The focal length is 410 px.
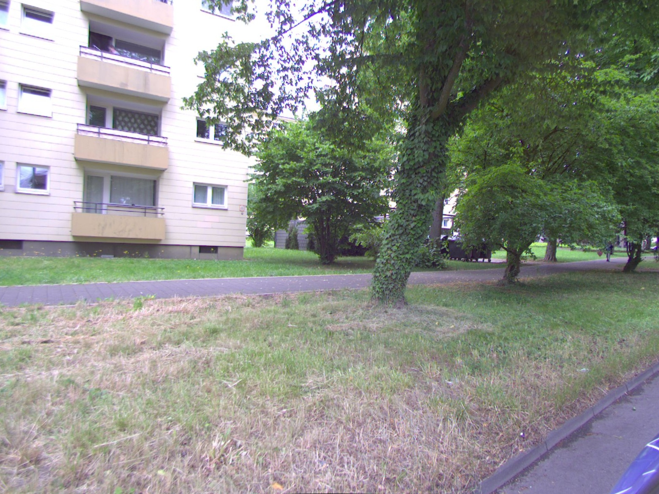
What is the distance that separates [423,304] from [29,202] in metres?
14.1

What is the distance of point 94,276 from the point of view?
9596mm

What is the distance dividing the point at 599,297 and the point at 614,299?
323 mm

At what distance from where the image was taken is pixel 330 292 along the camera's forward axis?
8973mm

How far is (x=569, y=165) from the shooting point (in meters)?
11.1

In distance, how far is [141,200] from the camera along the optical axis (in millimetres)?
17010

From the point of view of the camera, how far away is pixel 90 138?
14.5 metres

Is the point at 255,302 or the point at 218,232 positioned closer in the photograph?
the point at 255,302

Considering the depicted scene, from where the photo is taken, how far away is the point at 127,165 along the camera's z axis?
1571cm

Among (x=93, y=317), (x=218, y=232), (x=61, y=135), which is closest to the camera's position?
(x=93, y=317)

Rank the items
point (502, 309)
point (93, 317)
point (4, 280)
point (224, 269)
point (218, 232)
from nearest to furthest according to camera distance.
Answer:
point (93, 317)
point (502, 309)
point (4, 280)
point (224, 269)
point (218, 232)

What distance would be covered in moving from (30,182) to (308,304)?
14.9 meters

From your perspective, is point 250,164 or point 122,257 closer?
point 122,257

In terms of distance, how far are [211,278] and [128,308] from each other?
4.00m

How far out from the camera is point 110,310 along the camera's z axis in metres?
6.04

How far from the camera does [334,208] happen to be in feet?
48.6

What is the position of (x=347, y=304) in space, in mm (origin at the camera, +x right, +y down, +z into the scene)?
(314, 971, 7197)

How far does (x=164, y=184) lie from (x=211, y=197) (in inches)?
76.4

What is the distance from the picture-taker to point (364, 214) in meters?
18.7

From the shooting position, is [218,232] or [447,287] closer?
[447,287]

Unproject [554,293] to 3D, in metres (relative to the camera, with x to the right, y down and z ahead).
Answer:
(5.51, 1.09, 9.98)

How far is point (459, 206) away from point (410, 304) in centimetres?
282

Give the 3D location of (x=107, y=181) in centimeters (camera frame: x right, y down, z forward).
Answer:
(-881, -250, 1623)
